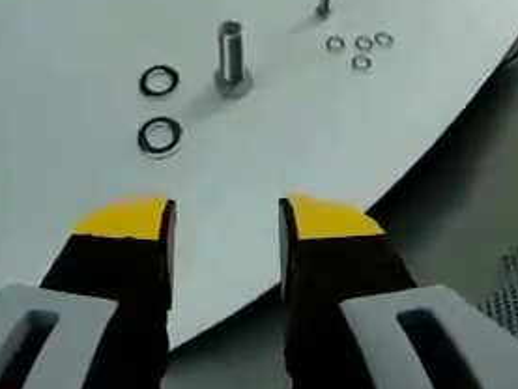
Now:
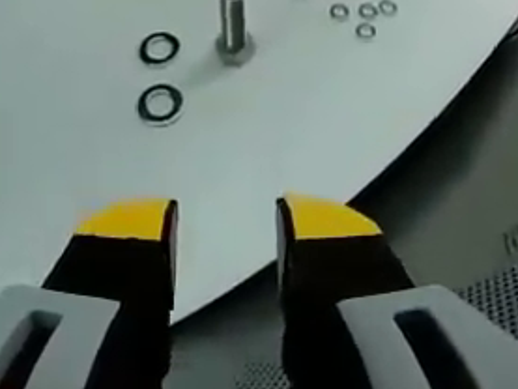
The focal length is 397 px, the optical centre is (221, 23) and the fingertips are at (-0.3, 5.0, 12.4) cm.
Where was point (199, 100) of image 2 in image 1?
[199, 132]
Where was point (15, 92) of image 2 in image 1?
[17, 121]
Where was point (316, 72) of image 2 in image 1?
[313, 104]
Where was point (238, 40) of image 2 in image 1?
[236, 74]
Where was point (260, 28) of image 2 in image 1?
[259, 62]
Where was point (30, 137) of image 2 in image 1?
[32, 165]
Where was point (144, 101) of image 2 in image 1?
[144, 134]
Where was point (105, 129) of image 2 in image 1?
[106, 160]
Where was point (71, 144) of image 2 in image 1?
[73, 173]
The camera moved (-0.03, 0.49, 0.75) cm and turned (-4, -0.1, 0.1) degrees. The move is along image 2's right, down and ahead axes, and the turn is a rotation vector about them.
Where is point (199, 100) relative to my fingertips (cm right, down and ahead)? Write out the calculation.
Match in image 1: (199, 132)
Lens distortion: small
With the camera's turn undone = (199, 132) rotated by (4, 0.1, -0.1) degrees = (200, 103)
Shift in y = 103 − 100 = 3 px, too small to triangulate
Estimated depth ≈ 30.4 cm
Right of the camera = (x − centre x) × depth ÷ focal length = (199 − 221) × 30.4 ÷ 397 = -1.7 cm
Down from the camera = (y − centre y) × depth ÷ focal length = (100 − 23) × 30.4 ÷ 397 = 5.9 cm
From the fingertips = (right, down, depth) − fingertips = (-1.7, 5.9, 30.4) − (-0.3, 5.0, 12.4) = (-1.4, 0.9, 18.0) cm
Between the fingers? no
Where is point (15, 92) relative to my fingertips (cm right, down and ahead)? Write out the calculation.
Match in image 1: (17, 121)
Lens distortion: too large to triangulate
Estimated depth ≈ 31.3 cm
Right of the camera ≈ -18.2 cm
Down from the camera ≈ 6.1 cm
From the fingertips = (right, down, depth) − fingertips = (-18.2, 6.1, 31.3) − (-0.3, 5.0, 12.4) = (-17.9, 1.1, 18.9) cm
Between the fingers? no
